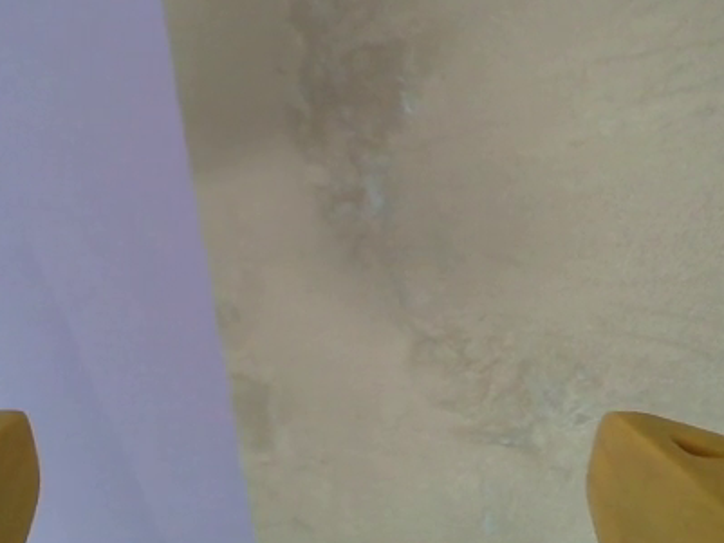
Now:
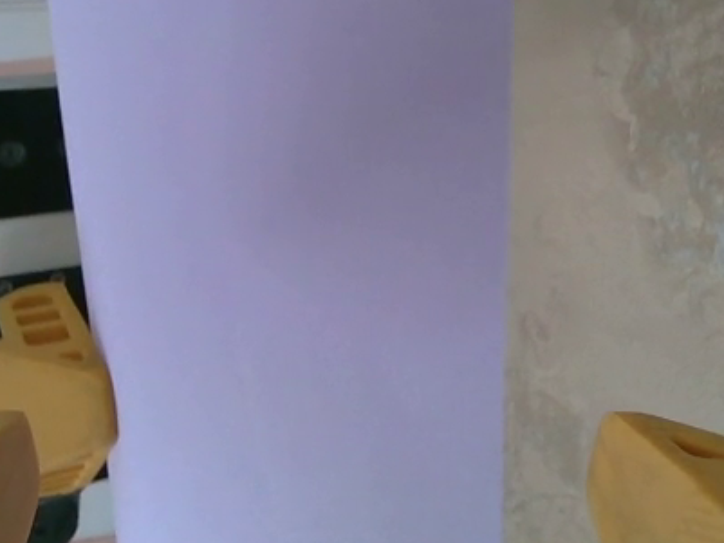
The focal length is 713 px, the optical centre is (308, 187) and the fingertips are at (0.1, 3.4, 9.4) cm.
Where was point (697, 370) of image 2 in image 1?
[357, 302]
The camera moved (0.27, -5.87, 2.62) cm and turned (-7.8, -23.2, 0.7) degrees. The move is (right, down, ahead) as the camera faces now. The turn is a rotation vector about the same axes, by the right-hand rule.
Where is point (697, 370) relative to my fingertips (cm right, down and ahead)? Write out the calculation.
In image 1: (357, 302)
Lens distortion: small
With the camera's turn undone = (357, 302) rotated by (7.8, 23.2, -0.7) degrees = (672, 208)
Disparity in y = 208 - 370 = -162 px
Pixels from centre = 208 - 187 = 21 px
Depth = (focal length * move down - pixels from centre * move ahead) / disparity = (713 * (-5.87) - 21 * 2.62) / (-162) = (-4185.31 - 55.02) / (-162) = -4240.33 / (-162) = 26.2 cm
Right of the camera ≈ 14.5 cm
Down from the camera ≈ 6.8 cm
From the fingertips = (right, down, depth) - fingertips = (14.5, 6.8, 26.2) - (0.1, 3.4, 9.4) = (14.4, 3.4, 16.8) cm
Between the fingers? no
